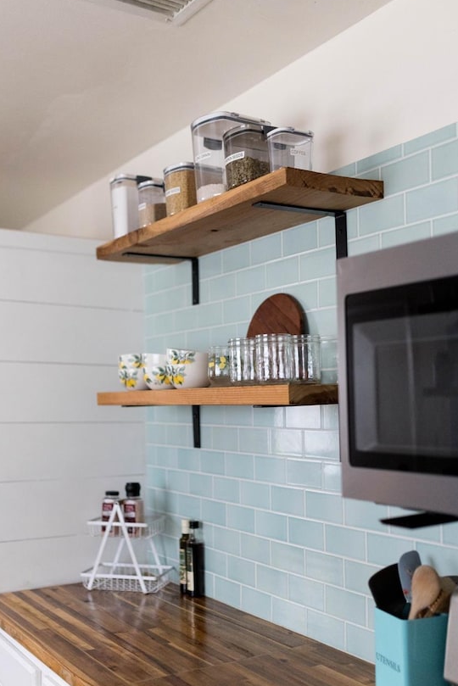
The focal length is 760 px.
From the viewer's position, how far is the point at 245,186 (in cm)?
176

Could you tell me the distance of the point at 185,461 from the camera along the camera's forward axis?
8.44 feet

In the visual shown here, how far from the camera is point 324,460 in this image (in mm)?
1935

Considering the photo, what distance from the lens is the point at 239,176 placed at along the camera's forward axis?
1.83 meters

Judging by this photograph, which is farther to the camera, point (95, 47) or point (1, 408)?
point (1, 408)

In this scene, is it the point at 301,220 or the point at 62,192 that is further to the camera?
the point at 62,192

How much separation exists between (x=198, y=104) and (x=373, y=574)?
153 cm

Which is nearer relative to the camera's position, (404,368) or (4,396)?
(404,368)

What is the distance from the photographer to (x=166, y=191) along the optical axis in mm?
2162

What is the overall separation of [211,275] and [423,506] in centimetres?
150

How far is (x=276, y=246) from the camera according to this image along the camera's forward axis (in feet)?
7.04

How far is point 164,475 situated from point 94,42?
1438 millimetres

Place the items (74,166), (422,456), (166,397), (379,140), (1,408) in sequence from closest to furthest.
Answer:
(422,456)
(379,140)
(166,397)
(1,408)
(74,166)

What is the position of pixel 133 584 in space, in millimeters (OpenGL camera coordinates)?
(-315, -798, -2484)

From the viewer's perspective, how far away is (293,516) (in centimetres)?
204

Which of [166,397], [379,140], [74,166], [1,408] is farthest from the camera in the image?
[74,166]

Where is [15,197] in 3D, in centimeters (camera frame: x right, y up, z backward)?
(-98, 67, -349)

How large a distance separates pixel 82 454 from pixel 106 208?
3.45 ft

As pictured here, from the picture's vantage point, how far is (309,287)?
79.4 inches

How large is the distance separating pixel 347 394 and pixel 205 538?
1.35 m

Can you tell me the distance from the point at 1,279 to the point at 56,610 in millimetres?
1108

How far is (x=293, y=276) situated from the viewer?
2077 mm

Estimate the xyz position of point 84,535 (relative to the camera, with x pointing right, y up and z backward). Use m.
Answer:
(-0.51, -0.68, -2.67)
